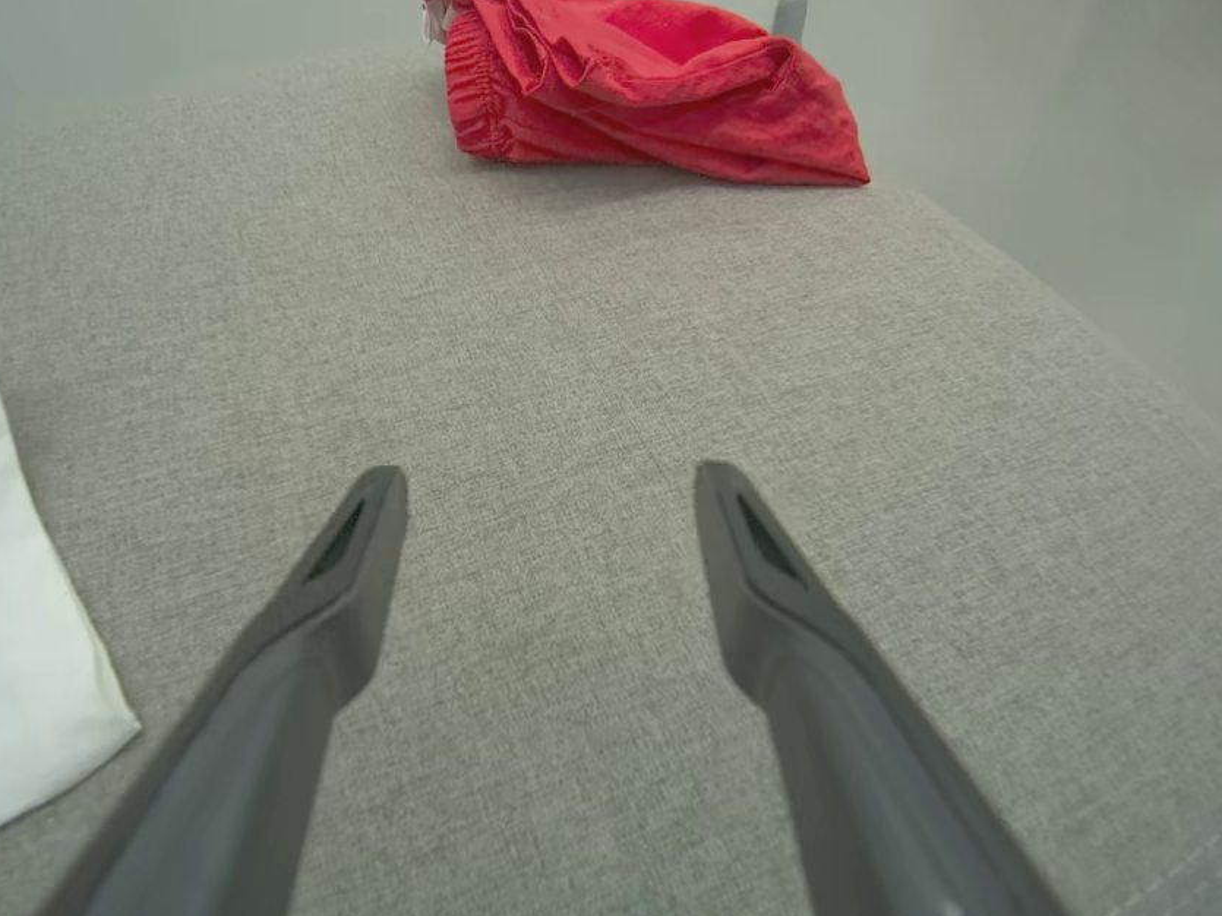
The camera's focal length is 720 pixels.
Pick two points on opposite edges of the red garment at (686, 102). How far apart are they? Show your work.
True size: about 16.0 cm
Opposite edges: (445, 47), (857, 141)
Size in the image = sqrt((857 - 445)^2 + (141 - 47)^2) = 423 px
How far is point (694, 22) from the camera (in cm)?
31.9
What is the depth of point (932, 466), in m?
0.188
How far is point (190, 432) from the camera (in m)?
0.190
